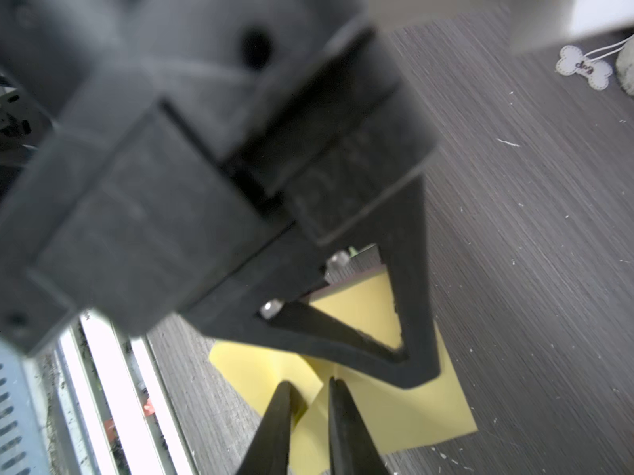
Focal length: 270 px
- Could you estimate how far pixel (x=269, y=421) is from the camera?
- Around 7.2 centimeters.
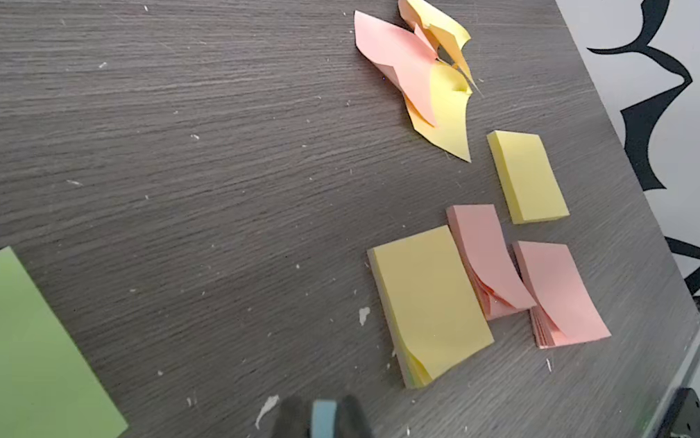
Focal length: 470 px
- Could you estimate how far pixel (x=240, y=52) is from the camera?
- Around 25.9 centimeters.
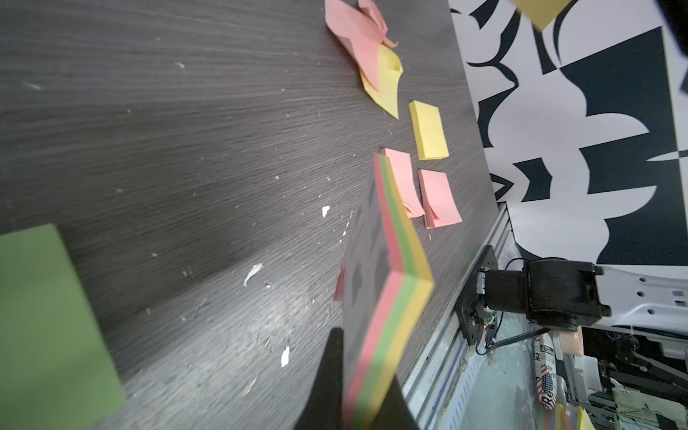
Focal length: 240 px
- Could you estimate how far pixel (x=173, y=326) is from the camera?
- Around 12.5 centimeters.
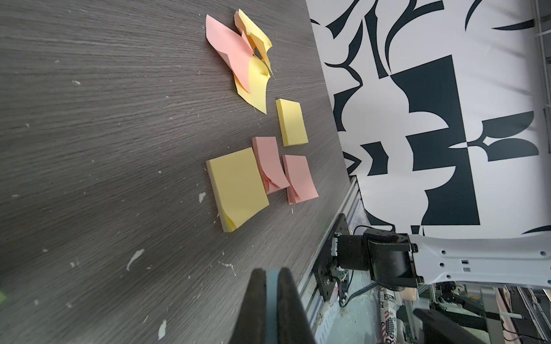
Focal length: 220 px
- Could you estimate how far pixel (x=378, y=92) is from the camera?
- Around 64.6 centimeters.
